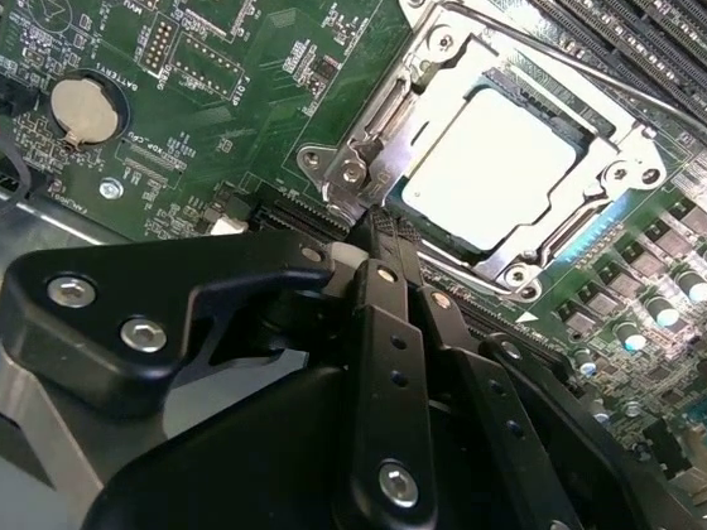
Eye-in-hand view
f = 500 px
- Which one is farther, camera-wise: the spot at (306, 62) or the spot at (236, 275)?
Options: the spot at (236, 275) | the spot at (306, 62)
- the spot at (306, 62)
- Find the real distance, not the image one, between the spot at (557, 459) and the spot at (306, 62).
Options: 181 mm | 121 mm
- 121 mm
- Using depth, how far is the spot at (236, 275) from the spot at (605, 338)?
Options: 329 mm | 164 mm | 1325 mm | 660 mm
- 164 mm
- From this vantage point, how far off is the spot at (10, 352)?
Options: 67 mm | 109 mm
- 67 mm
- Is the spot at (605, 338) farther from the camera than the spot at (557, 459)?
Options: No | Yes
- Yes
